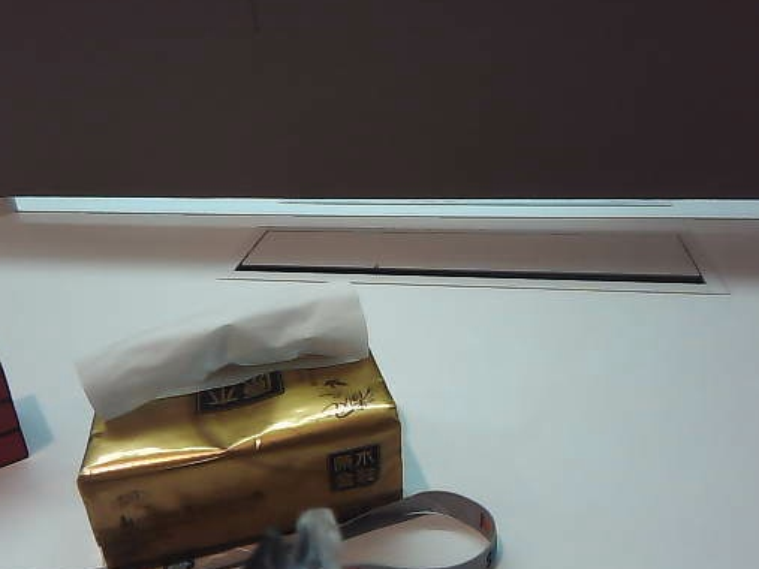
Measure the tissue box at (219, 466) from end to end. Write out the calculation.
True span ≈ 13.2 cm
Opposite edges: (84, 500), (398, 423)
Span in pixels = sqrt((398 - 84)^2 + (500 - 423)^2) = 323 px
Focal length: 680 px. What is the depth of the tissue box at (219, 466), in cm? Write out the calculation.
Distance = focal length * true span / span in pixels = 680 * 13.2 / 323 = 27.8 cm
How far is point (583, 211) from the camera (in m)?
0.660
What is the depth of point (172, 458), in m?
0.278
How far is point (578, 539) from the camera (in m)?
0.301
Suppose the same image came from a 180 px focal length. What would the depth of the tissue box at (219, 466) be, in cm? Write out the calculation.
Distance = focal length * true span / span in pixels = 180 * 13.2 / 323 = 7.4 cm
